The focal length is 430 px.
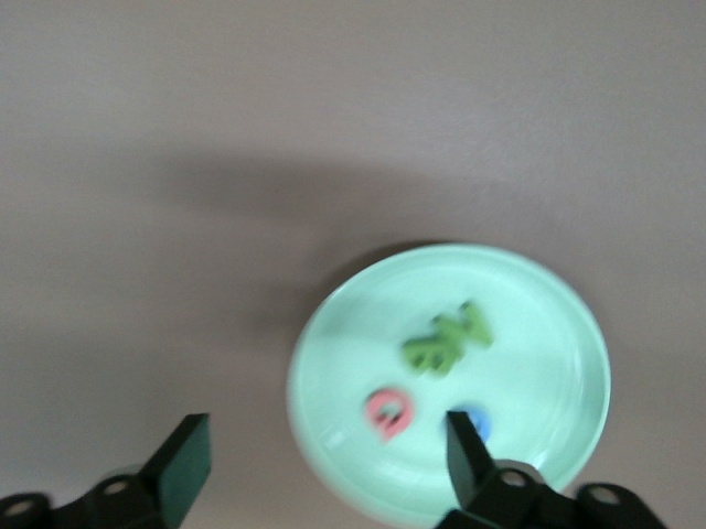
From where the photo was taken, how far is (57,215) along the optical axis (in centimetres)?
28.7

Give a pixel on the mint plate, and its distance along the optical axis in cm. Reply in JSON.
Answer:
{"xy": [541, 332], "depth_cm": 27.6}

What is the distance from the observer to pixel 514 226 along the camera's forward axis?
0.267 m

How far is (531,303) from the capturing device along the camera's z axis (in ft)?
0.891

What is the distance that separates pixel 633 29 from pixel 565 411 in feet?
0.771

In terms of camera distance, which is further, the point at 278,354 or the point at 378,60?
the point at 278,354

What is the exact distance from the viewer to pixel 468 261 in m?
0.263

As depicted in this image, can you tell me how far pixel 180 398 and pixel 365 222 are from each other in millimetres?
190

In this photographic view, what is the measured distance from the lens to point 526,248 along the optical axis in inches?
10.64

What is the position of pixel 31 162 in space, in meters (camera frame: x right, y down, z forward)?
(-0.215, -0.069, 0.280)

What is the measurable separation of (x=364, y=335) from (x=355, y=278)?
0.166 ft

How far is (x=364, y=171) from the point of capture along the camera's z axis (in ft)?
0.874

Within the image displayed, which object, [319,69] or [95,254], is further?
[95,254]

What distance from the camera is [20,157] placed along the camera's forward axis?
0.917 ft

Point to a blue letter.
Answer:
(473,421)

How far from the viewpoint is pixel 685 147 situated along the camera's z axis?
9.81 inches

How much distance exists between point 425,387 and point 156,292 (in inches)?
7.78

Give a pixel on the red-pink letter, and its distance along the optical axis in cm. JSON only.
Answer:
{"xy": [386, 412], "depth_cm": 29.8}

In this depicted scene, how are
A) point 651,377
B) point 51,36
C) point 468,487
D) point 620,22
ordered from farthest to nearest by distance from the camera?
point 651,377
point 51,36
point 620,22
point 468,487

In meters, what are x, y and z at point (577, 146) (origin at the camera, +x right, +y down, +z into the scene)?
(0.133, -0.072, 0.254)
